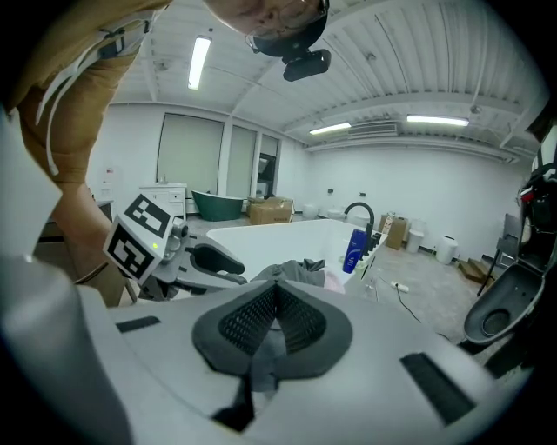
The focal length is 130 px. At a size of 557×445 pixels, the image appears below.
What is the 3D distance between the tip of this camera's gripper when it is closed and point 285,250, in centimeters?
111.4

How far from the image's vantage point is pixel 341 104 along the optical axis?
2.068 m

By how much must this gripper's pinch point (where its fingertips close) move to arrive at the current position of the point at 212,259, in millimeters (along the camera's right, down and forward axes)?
(-111, 21, 111)

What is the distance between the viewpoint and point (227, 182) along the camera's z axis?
11.514ft

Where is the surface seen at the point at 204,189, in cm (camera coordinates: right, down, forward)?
(-198.4, -77.1, 320.5)

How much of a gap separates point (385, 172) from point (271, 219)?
3.234 m

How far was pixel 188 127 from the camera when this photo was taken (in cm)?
249.1

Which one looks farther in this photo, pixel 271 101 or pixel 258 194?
pixel 258 194

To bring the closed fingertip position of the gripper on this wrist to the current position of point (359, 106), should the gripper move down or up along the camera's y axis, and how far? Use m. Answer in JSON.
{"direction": "up", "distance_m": 2.226}

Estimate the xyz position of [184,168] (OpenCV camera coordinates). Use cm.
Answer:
(-235.7, -126.7, 275.9)

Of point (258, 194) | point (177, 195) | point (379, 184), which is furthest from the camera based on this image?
point (258, 194)

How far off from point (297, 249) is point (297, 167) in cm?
388.2

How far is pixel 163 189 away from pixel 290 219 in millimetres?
2789

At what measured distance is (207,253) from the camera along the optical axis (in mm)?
210

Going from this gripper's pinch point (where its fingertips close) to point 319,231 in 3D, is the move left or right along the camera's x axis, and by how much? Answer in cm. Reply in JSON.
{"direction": "right", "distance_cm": 49.4}

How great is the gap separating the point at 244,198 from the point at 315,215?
236.1cm

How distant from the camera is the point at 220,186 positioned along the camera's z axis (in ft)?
10.858

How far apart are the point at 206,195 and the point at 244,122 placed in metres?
2.316

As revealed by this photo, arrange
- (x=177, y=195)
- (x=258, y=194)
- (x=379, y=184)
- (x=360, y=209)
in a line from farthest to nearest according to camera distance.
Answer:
(x=258, y=194) > (x=360, y=209) > (x=379, y=184) > (x=177, y=195)

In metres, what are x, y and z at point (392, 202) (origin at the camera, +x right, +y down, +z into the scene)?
(2.928, -0.404, 2.742)

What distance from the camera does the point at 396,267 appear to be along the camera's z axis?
1.512 m

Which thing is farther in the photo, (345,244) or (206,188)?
(206,188)

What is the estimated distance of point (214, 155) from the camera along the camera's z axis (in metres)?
3.092

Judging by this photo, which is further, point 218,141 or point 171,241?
point 218,141

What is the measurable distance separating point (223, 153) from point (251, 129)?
3.737ft

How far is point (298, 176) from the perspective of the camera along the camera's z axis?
15.111ft

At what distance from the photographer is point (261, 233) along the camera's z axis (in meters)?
1.027
